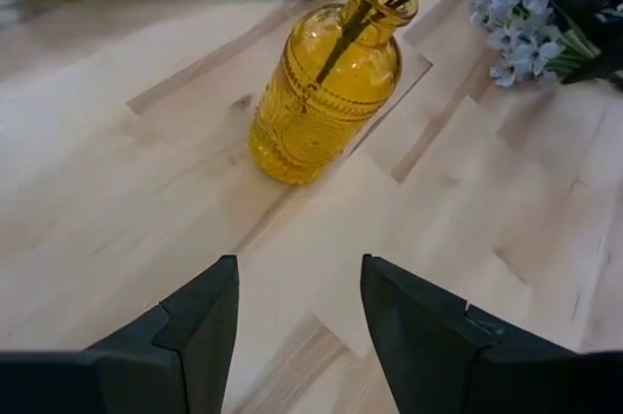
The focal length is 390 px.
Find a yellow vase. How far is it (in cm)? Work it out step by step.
Pixel: (323, 88)
Edges: (282, 52), (387, 100)
Span in the image = sqrt((387 - 282)^2 + (100 - 52)^2) = 115 px
True span ≈ 6.2 cm
Distance from the camera = focal length * true span / span in the image = 390 * 6.2 / 115 = 21.0 cm
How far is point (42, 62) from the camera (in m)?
0.247
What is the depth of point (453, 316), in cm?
6.9
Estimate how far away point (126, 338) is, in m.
0.061
